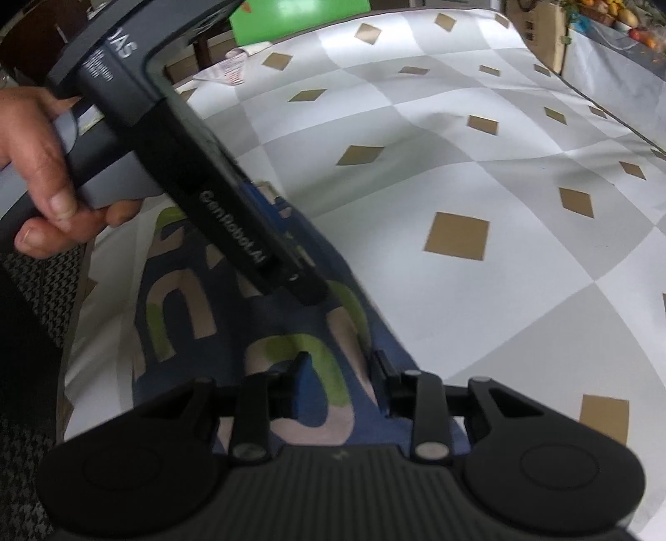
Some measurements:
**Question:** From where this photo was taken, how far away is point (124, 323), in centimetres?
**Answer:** about 22.7 cm

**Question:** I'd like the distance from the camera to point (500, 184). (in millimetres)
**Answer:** about 264 mm

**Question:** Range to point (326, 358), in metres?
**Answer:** about 0.173 m

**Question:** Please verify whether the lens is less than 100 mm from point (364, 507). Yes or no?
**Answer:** yes

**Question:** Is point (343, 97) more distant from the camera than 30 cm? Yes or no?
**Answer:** yes

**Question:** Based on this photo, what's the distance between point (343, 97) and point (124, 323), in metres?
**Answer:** about 0.398 m

